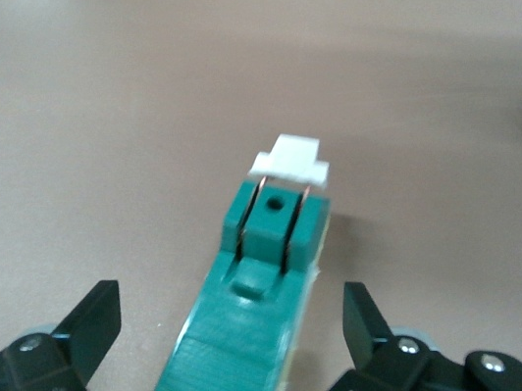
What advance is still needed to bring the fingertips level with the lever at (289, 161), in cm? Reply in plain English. In the pointing direction, the distance still to close between the jaws and the lever at (289, 161) is 4.4 centimeters.
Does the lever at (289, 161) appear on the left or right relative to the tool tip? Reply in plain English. Relative to the end effector, the lever at (289, 161) falls on the right.
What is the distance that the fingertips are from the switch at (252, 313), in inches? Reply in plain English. From the fingertips, the distance to the switch at (252, 313) comes to 0.5 inches.
